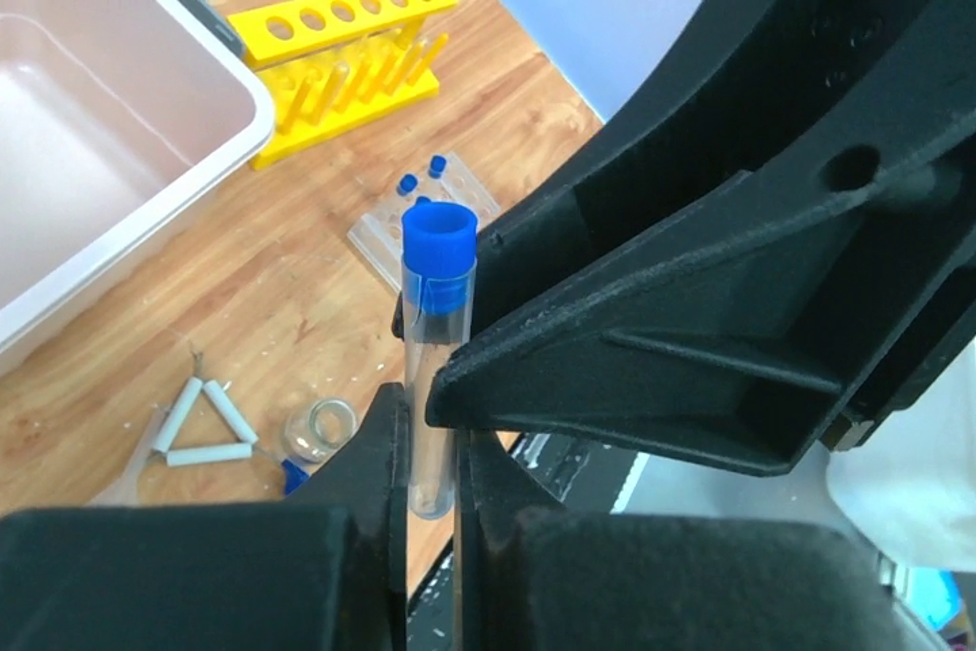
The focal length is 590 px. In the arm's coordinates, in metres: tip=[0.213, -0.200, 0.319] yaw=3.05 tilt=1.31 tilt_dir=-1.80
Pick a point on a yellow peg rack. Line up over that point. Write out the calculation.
Yellow peg rack: at (340, 54)
Spot straight below the gripper: (434, 404)
Error right in the image ~ 0.023 m (as if seen from straight overhead; perspective puts the point's pixel left of the landing spot)
Error up in the image ~ 0.363 m
Image right, in the arm's axes = (cos(yaw), sin(yaw)) = (cos(3.05), sin(3.05)) = (-0.996, 0.091)
Image up, in the arm's axes = (-sin(yaw), cos(yaw)) = (-0.091, -0.996)
Move = error right * image right + error up * image up = 0.023 * (-0.996, 0.091) + 0.363 * (-0.091, -0.996) = (-0.056, -0.359) m
New position = tip + move = (0.213, -0.200) + (-0.056, -0.359) = (0.157, -0.559) m
Distance to move = sqrt((-0.056)**2 + (-0.359)**2) = 0.363 m
Lined up before the move (within 0.02 m)? 0.363 >= 0.02, so no
